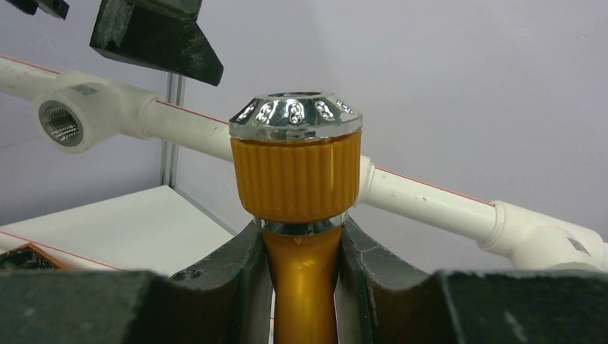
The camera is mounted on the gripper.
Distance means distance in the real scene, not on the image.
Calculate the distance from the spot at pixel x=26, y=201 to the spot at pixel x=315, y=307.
About 78.5 cm
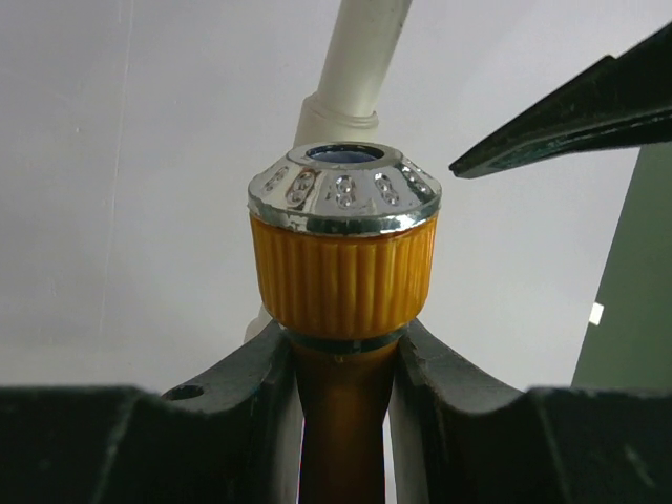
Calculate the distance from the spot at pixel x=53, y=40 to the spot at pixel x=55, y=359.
About 33.2 cm
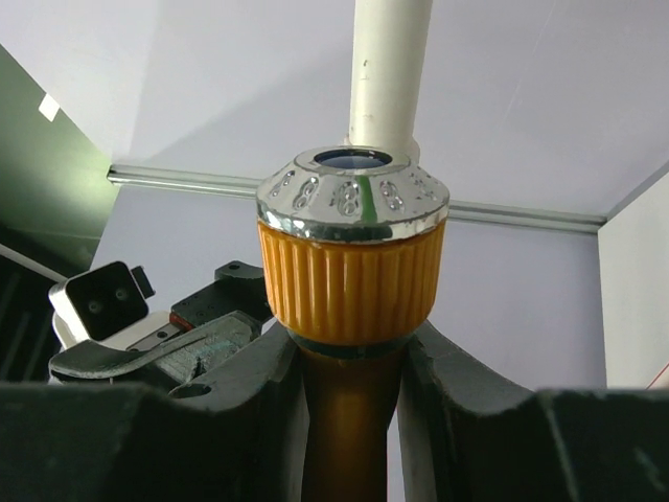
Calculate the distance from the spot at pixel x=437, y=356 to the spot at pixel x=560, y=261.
About 81.4 cm
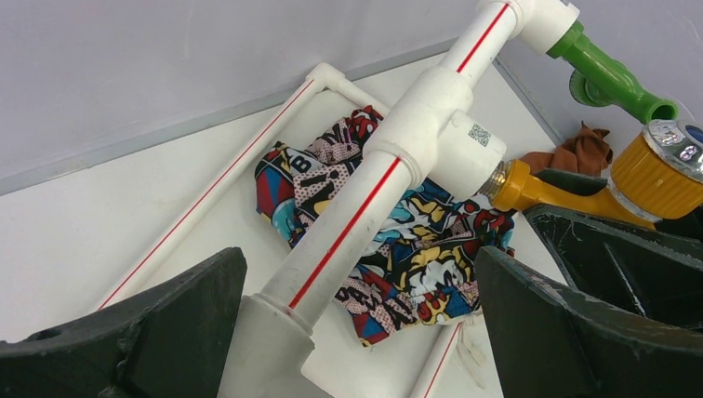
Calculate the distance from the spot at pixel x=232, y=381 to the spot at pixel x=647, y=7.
About 77.8 cm
